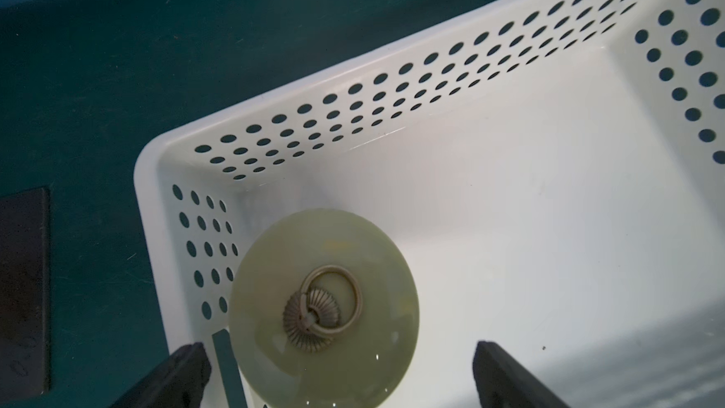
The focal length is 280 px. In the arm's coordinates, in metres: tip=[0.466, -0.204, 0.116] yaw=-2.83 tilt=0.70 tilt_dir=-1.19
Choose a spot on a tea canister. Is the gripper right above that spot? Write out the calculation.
Tea canister: pixel (324, 307)
Spot straight below the gripper: (342, 342)
Offset right in the image ≈ -0.007 m
Offset up in the image ≈ 0.012 m
Image right, in the arm's axes = (cos(yaw), sin(yaw)) = (cos(-2.83), sin(-2.83)) = (-0.952, -0.307)
Image up, in the arm's axes = (-sin(yaw), cos(yaw)) = (0.307, -0.952)
Move = offset right * image right + offset up * image up = -0.007 * (-0.952, -0.307) + 0.012 * (0.307, -0.952) = (0.010, -0.009) m
Goal = tip + move = (0.466, -0.204) + (0.010, -0.009) = (0.476, -0.213) m
Length of the move = sqrt(0.010^2 + (-0.009)^2) = 0.013 m
Lined up (within 0.02 m)? 0.013 < 0.02, so yes
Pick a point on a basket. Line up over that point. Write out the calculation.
Basket: pixel (380, 92)
Spot straight below the gripper: (342, 342)
Offset right in the image ≈ 0.020 m
Offset up in the image ≈ 0.115 m
Image right, in the arm's axes = (cos(yaw), sin(yaw)) = (cos(-2.83), sin(-2.83)) = (-0.952, -0.307)
Image up, in the arm's axes = (-sin(yaw), cos(yaw)) = (0.307, -0.952)
Move = offset right * image right + offset up * image up = 0.020 * (-0.952, -0.307) + 0.115 * (0.307, -0.952) = (0.016, -0.116) m
Goal = tip + move = (0.466, -0.204) + (0.016, -0.116) = (0.482, -0.320) m
Length of the move = sqrt(0.016^2 + (-0.116)^2) = 0.117 m
Lined up already (within 0.02 m)? 0.117 >= 0.02, so no
